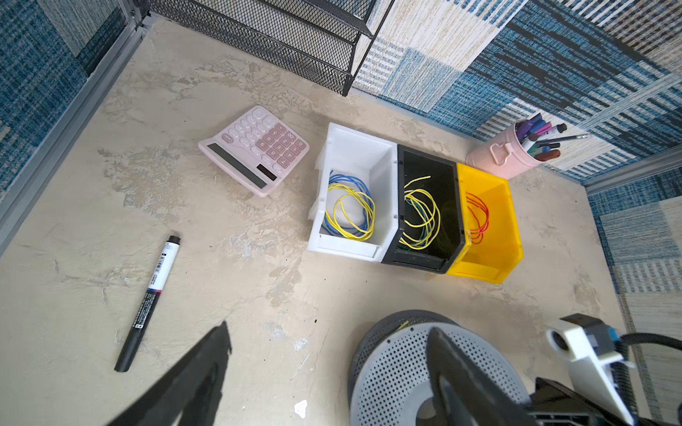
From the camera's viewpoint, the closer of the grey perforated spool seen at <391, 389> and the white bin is the grey perforated spool.
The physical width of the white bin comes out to 12.4 centimetres.
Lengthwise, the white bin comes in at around 18.4 centimetres.
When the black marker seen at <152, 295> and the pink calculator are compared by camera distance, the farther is the pink calculator.
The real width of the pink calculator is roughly 12.0 centimetres.
